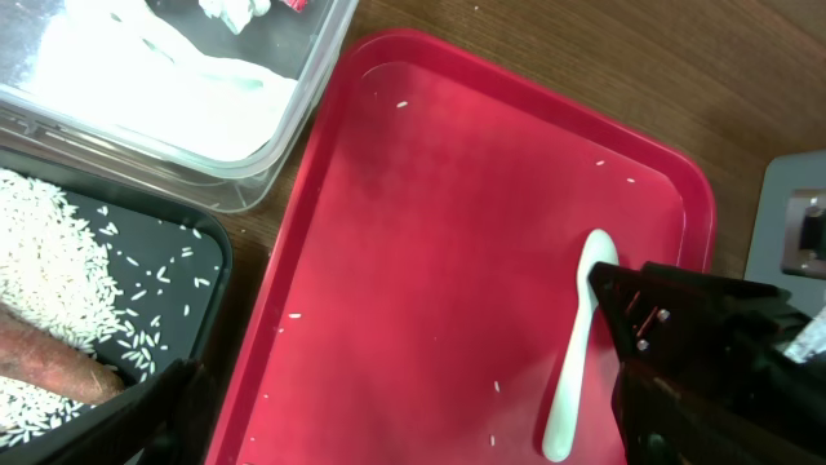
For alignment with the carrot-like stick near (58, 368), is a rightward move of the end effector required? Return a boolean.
false
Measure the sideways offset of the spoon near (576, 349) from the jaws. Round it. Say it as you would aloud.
right by eleven centimetres
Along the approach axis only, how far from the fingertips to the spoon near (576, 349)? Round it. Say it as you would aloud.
sixteen centimetres
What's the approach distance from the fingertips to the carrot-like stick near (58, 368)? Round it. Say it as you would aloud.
seven centimetres
